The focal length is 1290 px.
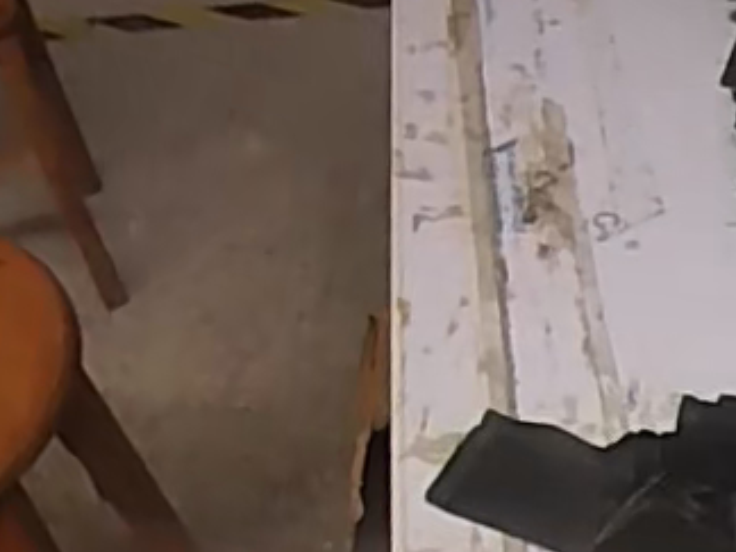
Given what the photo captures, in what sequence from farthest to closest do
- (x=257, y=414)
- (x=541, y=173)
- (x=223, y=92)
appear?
(x=223, y=92)
(x=257, y=414)
(x=541, y=173)

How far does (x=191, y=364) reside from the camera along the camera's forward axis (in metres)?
1.667

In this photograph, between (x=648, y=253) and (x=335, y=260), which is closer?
(x=648, y=253)

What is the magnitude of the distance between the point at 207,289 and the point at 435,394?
1198 millimetres

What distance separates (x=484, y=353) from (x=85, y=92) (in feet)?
5.826

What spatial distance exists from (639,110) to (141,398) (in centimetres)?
108.4

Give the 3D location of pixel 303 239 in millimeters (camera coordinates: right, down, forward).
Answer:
(-87, -49, 1749)

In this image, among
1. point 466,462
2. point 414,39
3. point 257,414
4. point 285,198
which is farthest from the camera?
point 285,198

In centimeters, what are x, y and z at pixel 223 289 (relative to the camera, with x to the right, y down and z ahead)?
(-19.3, 1.8, 173.3)

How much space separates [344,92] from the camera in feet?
6.357

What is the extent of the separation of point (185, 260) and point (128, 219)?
132 mm

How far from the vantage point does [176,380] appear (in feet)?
5.417

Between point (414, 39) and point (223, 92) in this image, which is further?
point (223, 92)

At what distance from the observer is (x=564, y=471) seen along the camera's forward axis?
51.0cm

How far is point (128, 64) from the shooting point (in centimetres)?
221.9

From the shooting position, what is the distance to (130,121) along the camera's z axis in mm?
2185

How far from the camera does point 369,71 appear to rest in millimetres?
1965

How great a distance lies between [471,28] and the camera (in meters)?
0.765

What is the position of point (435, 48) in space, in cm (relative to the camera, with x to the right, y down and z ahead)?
(3.9, -13.2, 74.6)

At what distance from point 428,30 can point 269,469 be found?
84.8cm

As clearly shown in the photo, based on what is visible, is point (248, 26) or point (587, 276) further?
point (248, 26)

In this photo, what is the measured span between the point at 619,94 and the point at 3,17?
0.984 metres

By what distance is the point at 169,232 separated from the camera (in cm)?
183.1
